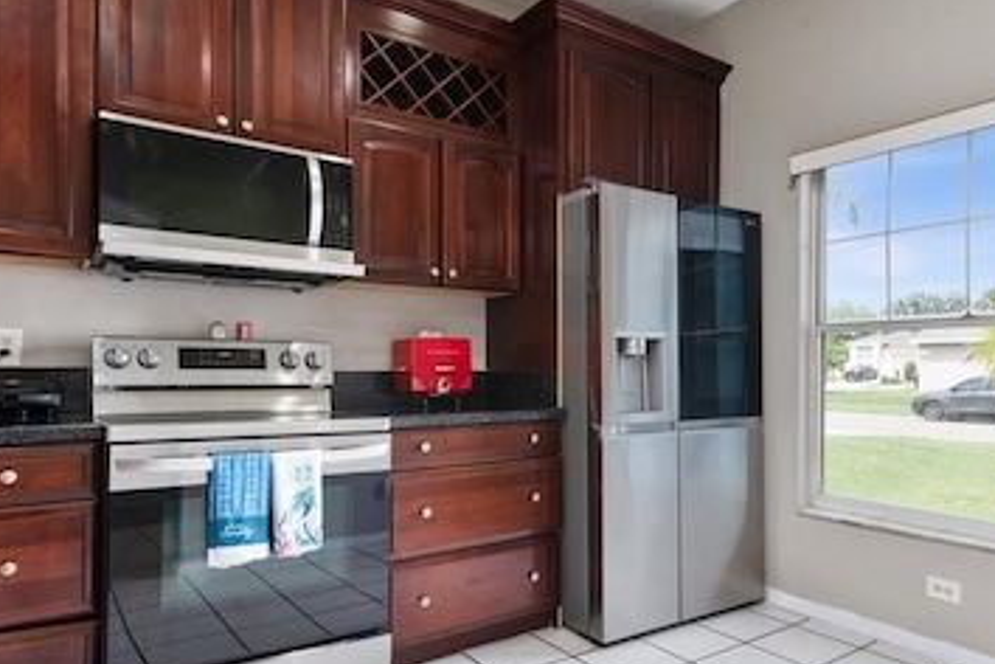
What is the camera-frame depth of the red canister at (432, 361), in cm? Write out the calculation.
Edges: (392, 365), (473, 365)
Actual size across the line of sight ≈ 34.3 cm
Size in pixels = 473 - 392 = 81 px
Focal length ≈ 720 px
Depth = focal length * actual size / size in pixels = 720 * 34.3 / 81 = 304.9 cm
